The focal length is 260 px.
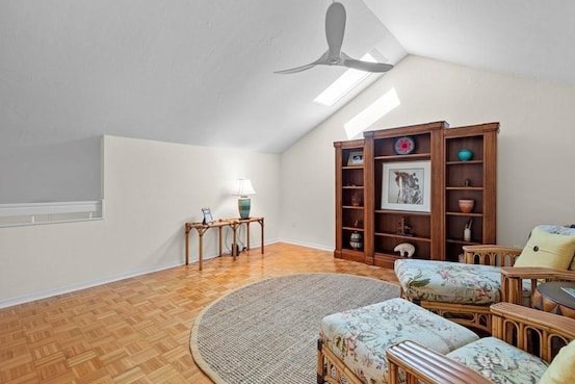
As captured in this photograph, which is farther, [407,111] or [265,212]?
[265,212]

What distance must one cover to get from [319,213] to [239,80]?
2600 mm

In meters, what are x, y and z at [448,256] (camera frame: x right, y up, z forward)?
(2.05, -0.82, 3.23)

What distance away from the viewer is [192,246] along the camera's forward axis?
394 centimetres

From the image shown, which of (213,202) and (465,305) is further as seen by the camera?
(213,202)

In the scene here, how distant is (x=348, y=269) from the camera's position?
11.7 ft

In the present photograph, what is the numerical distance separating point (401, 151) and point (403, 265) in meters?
1.84

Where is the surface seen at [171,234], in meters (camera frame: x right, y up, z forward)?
(-1.61, -0.59, 3.72)

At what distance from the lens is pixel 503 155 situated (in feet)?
9.66

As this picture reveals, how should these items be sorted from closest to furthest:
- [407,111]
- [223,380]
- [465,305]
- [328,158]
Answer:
[223,380] → [465,305] → [407,111] → [328,158]

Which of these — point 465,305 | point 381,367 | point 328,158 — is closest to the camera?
point 381,367

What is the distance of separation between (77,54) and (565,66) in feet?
13.4

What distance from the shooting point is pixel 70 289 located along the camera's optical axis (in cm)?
293

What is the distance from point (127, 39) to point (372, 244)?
359cm

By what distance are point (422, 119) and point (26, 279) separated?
16.1ft

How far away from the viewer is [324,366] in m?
1.54

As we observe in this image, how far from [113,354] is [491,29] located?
3716 mm

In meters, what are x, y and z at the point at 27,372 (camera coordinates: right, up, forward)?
(-1.60, -1.11, 1.72)

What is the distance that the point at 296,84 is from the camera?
342cm

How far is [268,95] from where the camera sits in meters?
3.43

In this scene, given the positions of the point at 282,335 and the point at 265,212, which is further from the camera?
the point at 265,212

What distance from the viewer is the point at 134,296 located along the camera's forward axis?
2789 millimetres

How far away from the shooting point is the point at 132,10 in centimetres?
201
